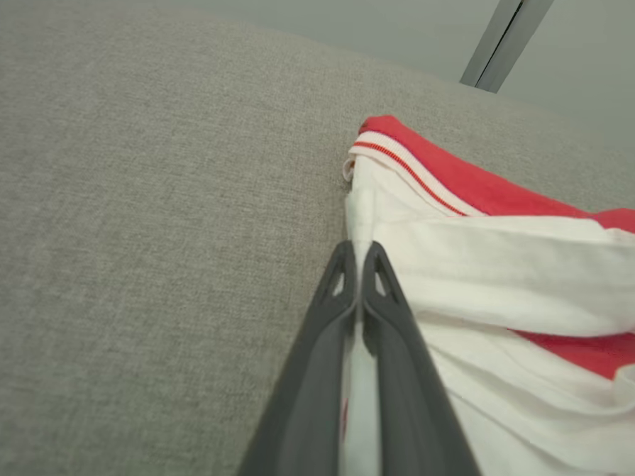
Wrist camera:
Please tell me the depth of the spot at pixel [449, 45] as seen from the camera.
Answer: 545 mm
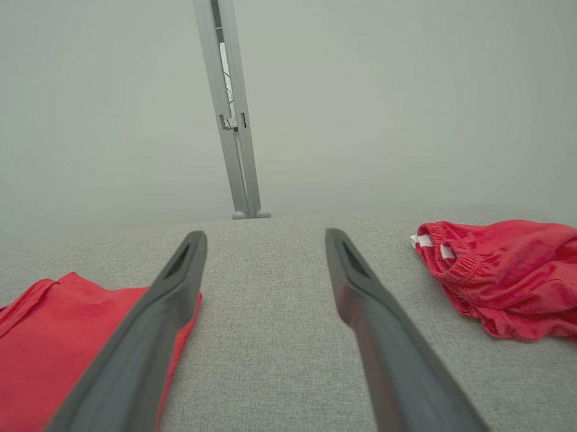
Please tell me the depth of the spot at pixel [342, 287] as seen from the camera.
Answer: 90 mm
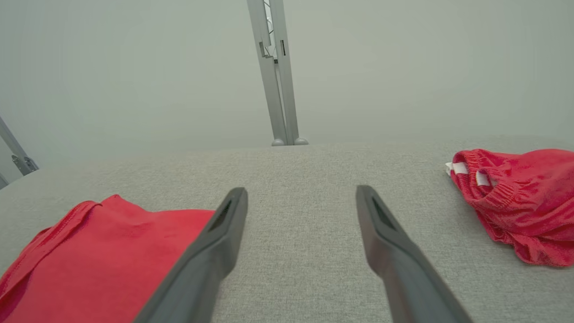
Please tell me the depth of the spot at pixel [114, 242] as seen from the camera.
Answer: 280 mm
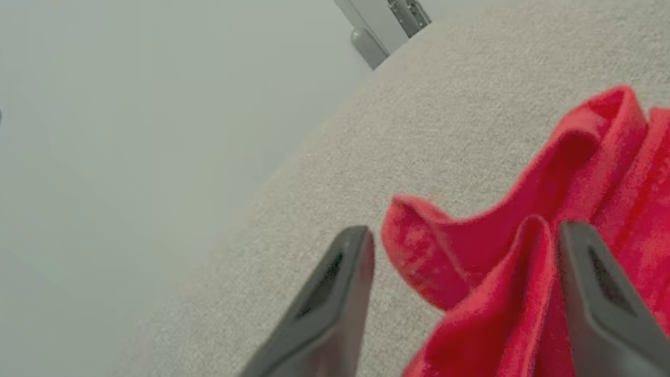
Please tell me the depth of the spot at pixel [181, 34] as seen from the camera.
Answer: 1014 mm
